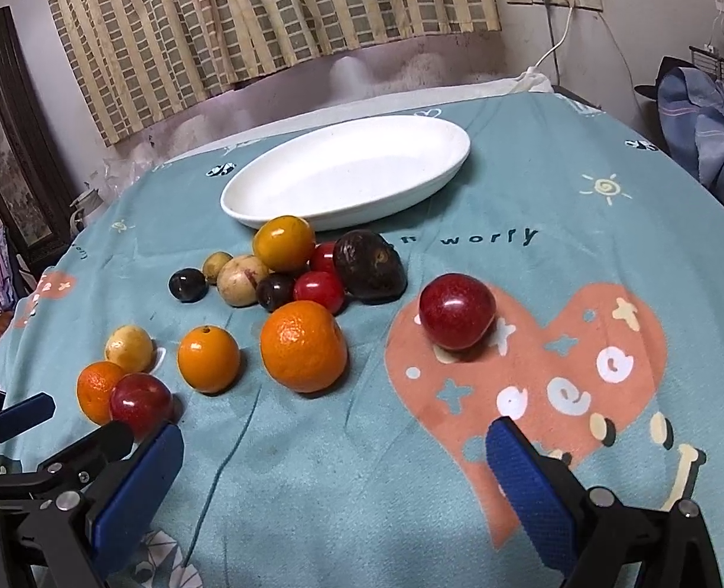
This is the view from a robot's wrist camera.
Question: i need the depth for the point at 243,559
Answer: Around 11.9 centimeters.

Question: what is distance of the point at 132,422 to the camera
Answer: Around 16.3 centimeters.

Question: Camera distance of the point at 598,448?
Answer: Around 12.0 centimeters.

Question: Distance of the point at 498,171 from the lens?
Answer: Around 30.4 centimeters.

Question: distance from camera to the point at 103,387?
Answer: Around 18.1 centimeters.

